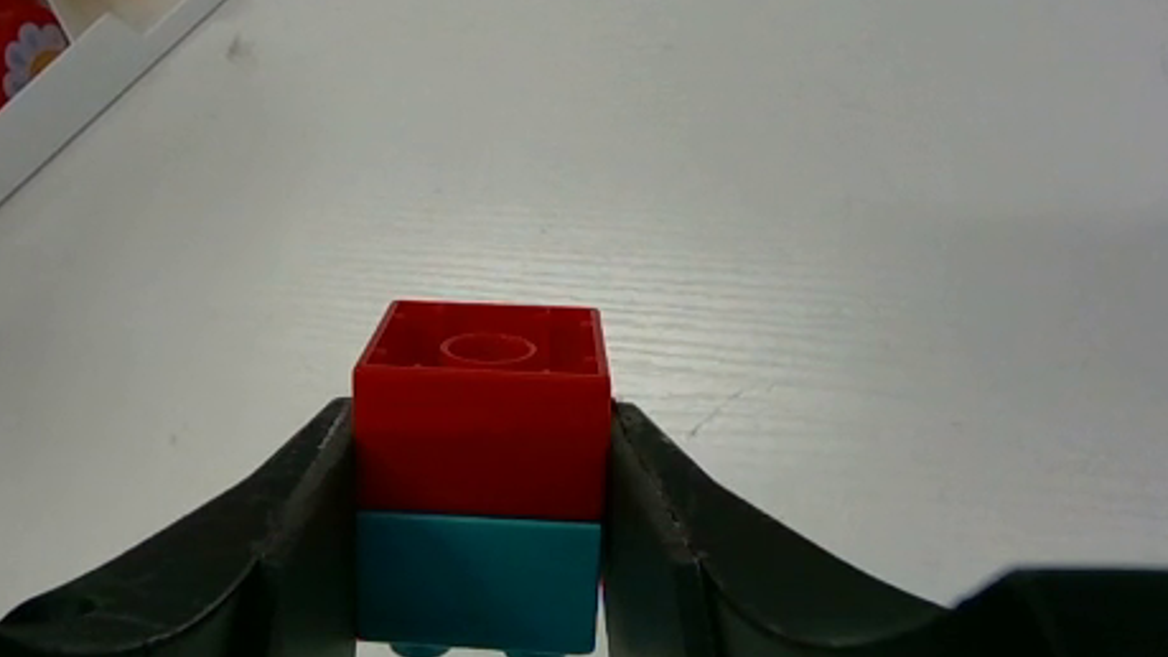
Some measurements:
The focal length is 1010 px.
A gripper closing on the red lego @ (479, 401) needs an opening of about 32 mm.
